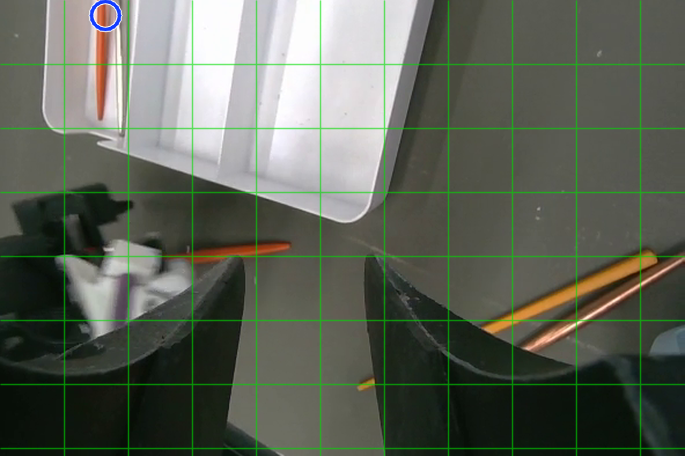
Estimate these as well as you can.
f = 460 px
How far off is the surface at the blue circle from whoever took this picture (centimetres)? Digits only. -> 34.0
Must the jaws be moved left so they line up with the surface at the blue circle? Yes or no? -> Yes
